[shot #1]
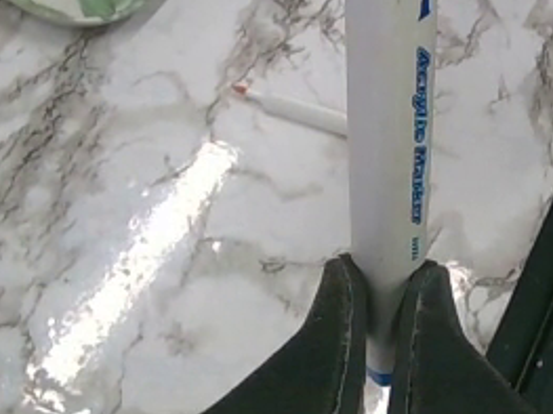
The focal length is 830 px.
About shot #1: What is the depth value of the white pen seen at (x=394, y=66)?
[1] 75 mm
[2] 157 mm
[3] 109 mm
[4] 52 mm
3
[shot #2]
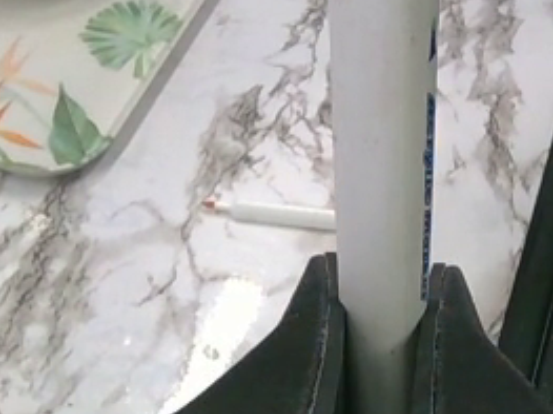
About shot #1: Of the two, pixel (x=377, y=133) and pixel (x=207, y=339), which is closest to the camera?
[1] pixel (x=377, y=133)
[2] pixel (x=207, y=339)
1
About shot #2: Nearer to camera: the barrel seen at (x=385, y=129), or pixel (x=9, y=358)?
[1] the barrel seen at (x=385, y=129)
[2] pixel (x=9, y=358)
1
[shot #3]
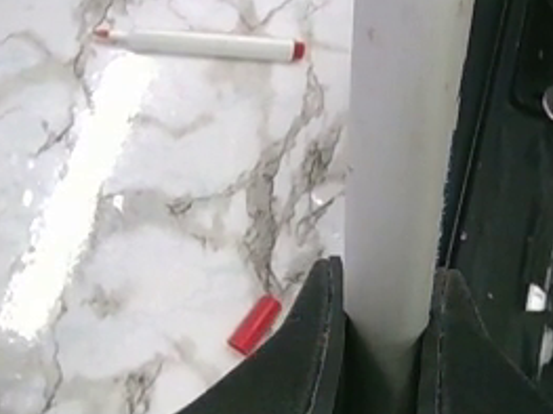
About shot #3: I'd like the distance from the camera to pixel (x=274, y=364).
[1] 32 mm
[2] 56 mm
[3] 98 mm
3
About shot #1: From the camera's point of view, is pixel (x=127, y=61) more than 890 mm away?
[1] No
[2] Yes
1
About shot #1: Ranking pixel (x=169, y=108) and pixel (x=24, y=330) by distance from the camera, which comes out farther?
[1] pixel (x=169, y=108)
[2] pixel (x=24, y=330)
1
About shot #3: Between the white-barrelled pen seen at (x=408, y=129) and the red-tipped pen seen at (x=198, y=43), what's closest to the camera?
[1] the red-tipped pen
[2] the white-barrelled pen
2
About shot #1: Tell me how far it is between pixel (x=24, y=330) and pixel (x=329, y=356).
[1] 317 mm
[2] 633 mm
1
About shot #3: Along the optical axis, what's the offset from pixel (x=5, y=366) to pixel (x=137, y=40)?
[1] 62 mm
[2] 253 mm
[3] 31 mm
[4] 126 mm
1
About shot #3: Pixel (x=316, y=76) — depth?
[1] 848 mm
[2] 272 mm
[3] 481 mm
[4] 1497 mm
3
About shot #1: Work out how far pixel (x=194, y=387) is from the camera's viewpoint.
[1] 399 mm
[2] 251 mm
1
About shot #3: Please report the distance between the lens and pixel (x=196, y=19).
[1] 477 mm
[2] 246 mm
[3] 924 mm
1
